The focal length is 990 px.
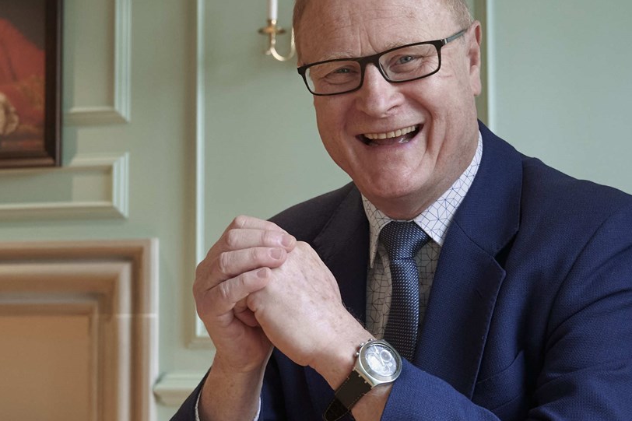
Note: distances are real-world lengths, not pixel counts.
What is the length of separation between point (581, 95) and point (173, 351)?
1.62m

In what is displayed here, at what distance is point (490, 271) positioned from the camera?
4.27ft

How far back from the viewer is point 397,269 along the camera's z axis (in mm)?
1404

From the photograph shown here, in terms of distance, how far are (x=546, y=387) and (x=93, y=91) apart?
2.76 meters

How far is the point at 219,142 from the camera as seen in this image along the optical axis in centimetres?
347

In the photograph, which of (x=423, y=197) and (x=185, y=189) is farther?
(x=185, y=189)

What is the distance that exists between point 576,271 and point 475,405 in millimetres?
228

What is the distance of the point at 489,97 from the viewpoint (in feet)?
10.7

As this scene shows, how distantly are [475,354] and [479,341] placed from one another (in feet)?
0.06

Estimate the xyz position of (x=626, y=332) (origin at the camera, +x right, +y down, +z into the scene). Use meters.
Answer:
(0.38, 0.15, 1.19)

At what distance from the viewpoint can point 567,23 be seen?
3.21m

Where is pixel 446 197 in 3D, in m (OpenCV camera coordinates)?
(0.19, -0.02, 1.45)

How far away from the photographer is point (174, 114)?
3539 millimetres

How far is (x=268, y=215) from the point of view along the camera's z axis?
3.42 meters

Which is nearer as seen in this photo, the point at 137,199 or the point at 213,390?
the point at 213,390

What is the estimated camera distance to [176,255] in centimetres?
348

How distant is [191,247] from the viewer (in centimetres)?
345

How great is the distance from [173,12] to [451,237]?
244 cm

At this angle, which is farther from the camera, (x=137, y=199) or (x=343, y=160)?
(x=137, y=199)

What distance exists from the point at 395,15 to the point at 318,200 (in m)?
0.42

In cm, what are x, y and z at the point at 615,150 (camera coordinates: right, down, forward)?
(95, -19, 314)
